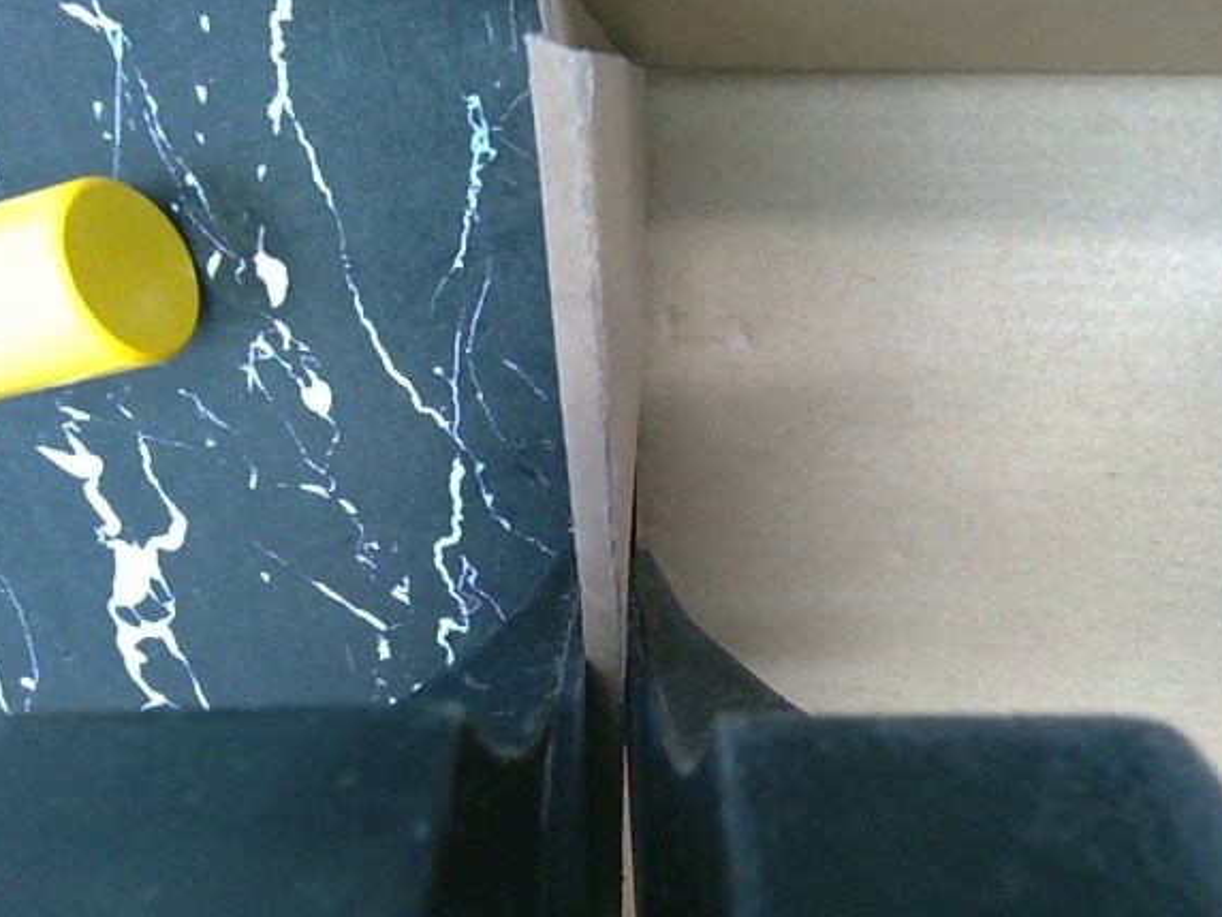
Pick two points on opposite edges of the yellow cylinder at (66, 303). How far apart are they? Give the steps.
Actual size ≈ 2.8 cm
Edge pixels: (42, 191), (82, 377)
Size in pixels = √((82 - 42)² + (377 - 191)²) = 190 px
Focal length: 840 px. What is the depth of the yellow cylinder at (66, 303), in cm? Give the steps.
Depth = focal length × actual size / size in pixels = 840 × 2.8 / 190 = 12.4 cm
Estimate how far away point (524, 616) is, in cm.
10.7
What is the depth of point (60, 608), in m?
0.183
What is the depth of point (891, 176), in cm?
12.1
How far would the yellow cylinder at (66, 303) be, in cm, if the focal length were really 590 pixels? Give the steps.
Depth = focal length × actual size / size in pixels = 590 × 2.8 / 190 = 8.7 cm
